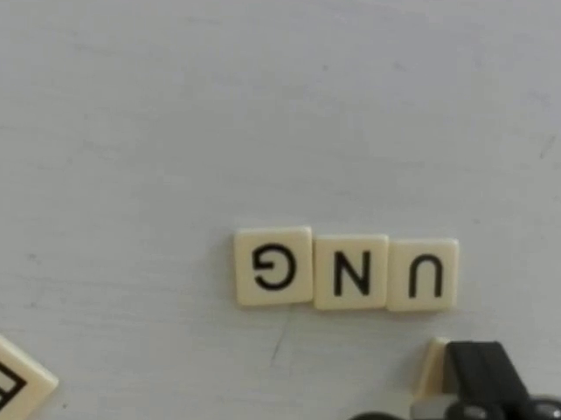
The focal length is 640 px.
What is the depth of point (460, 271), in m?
0.17
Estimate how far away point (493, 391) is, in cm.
13.9
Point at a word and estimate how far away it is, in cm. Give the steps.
Pixel: (342, 272)
Edge pixels: (234, 264), (457, 275)
Apparent span = sqrt((457 - 234)^2 + (275 - 264)^2) = 223 px
Actual span: about 5.7 cm
Distance from the camera = focal length * actual span / apparent span = 640 * 5.7 / 223 = 16.4 cm
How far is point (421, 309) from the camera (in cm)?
16.7
